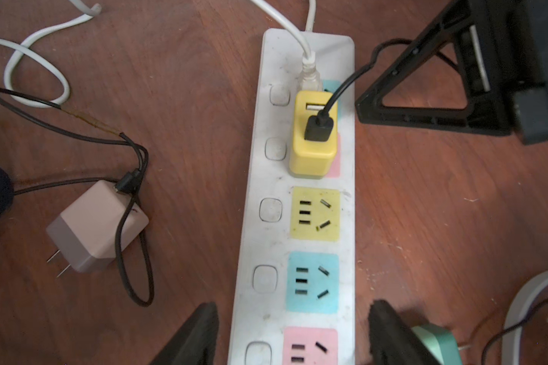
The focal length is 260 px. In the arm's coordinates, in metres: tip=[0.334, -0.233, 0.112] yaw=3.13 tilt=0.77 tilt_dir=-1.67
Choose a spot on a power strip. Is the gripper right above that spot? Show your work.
Power strip: at (270, 242)
Going straight down, the gripper lands at: (289, 277)
Gap right in the image ≈ -0.012 m
Gap up in the image ≈ 0.020 m
Image right, in the arm's axes = (cos(yaw), sin(yaw)) = (cos(3.13), sin(3.13)) = (-1.000, 0.012)
Image up, in the arm's axes = (-sin(yaw), cos(yaw)) = (-0.012, -1.000)
Move = gap right × image right + gap up × image up = -0.012 × (-1.000, 0.012) + 0.020 × (-0.012, -1.000) = (0.012, -0.020) m
Goal = tip + move = (0.334, -0.233) + (0.012, -0.020) = (0.346, -0.253) m
Length of the move = √(0.012² + (-0.020)²) = 0.023 m
Lined up (within 0.02 m)? 0.023 ≥ 0.02, so no
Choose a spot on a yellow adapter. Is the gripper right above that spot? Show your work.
Yellow adapter: at (313, 143)
Going straight down, the gripper lands at: (289, 277)
Gap right in the image ≈ 0.013 m
Gap up in the image ≈ 0.074 m
Image right, in the arm's axes = (cos(yaw), sin(yaw)) = (cos(3.13), sin(3.13)) = (-1.000, 0.012)
Image up, in the arm's axes = (-sin(yaw), cos(yaw)) = (-0.012, -1.000)
Move = gap right × image right + gap up × image up = 0.013 × (-1.000, 0.012) + 0.074 × (-0.012, -1.000) = (-0.014, -0.074) m
Goal = tip + move = (0.334, -0.233) + (-0.014, -0.074) = (0.320, -0.307) m
Length of the move = √((-0.014)² + (-0.074)²) = 0.075 m
Lined up (within 0.02 m)? 0.075 ≥ 0.02, so no
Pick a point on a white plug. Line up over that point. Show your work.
White plug: at (309, 72)
Going straight down, the gripper lands at: (289, 277)
Gap right in the image ≈ 0.013 m
Gap up in the image ≈ 0.123 m
Image right, in the arm's axes = (cos(yaw), sin(yaw)) = (cos(3.13), sin(3.13)) = (-1.000, 0.012)
Image up, in the arm's axes = (-sin(yaw), cos(yaw)) = (-0.012, -1.000)
Move = gap right × image right + gap up × image up = 0.013 × (-1.000, 0.012) + 0.123 × (-0.012, -1.000) = (-0.014, -0.123) m
Goal = tip + move = (0.334, -0.233) + (-0.014, -0.123) = (0.320, -0.356) m
Length of the move = √((-0.014)² + (-0.123)²) = 0.124 m
Already lined up (within 0.02 m)? 0.124 ≥ 0.02, so no
